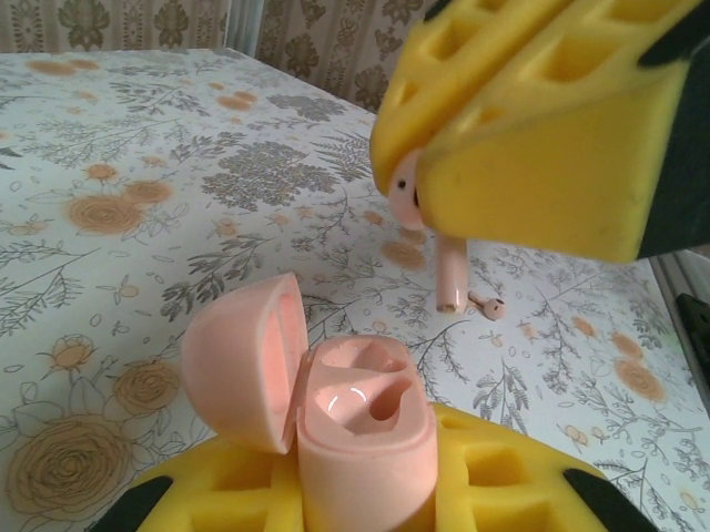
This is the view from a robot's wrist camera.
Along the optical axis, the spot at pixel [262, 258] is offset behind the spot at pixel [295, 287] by 21 centimetres.
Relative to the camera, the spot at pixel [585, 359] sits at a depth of 32 centimetres.
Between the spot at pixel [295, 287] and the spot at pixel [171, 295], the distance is 18 centimetres.
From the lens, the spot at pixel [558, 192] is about 7 centimetres away.
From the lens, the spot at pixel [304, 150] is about 47 centimetres away.
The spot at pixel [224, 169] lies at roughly 38 centimetres from the camera.
